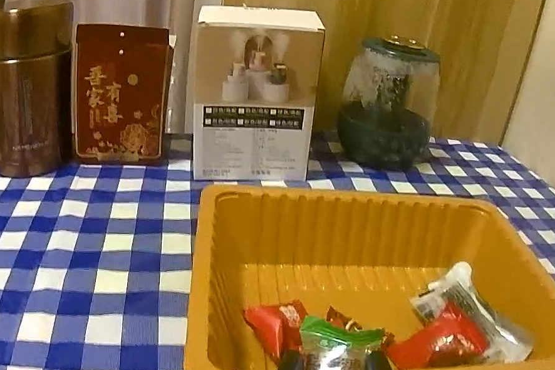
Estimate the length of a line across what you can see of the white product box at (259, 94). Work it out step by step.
Actual span ≈ 13.0 cm
Edges: (193, 91), (315, 98)
Span in pixels = sqrt((315 - 193)^2 + (98 - 91)^2) = 122 px
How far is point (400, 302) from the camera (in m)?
0.40
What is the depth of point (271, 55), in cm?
44.9
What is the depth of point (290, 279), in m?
0.40
